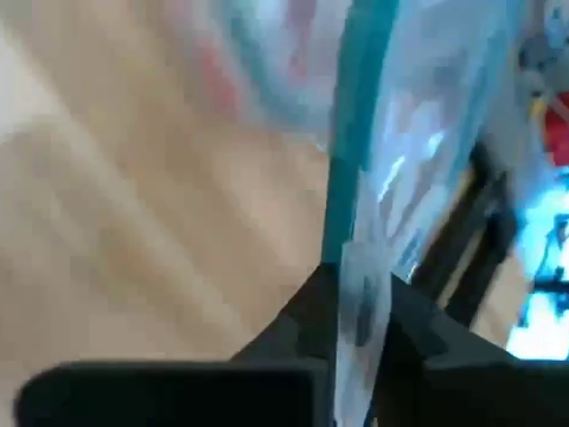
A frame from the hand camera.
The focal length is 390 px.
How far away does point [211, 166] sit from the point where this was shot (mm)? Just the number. 202
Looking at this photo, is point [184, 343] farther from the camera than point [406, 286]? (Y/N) Y
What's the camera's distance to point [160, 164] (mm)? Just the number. 187
